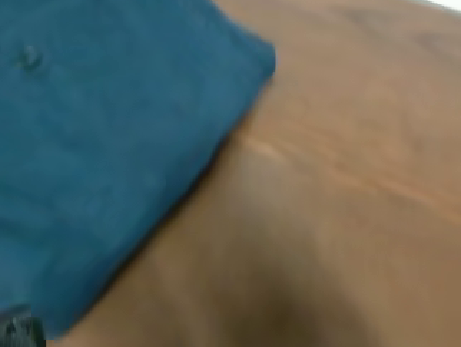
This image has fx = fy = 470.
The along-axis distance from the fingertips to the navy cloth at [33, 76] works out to 186 millimeters.
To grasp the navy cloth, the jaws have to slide left.
